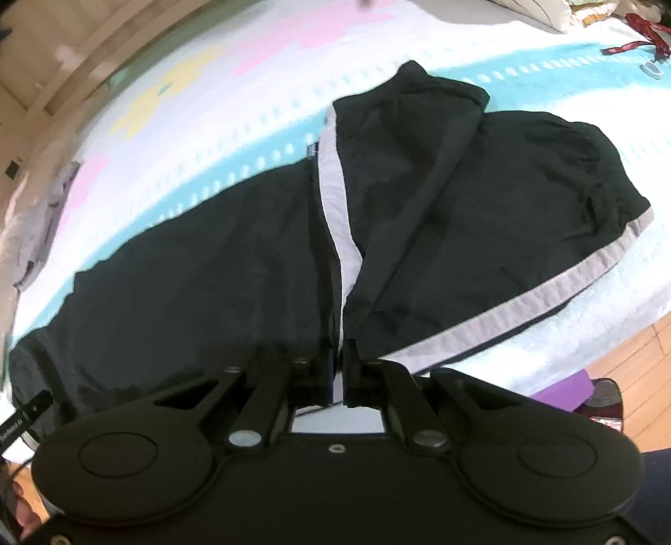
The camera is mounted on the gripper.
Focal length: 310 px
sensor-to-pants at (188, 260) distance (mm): 262
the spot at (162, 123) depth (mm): 450
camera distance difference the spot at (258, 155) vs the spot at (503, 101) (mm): 71
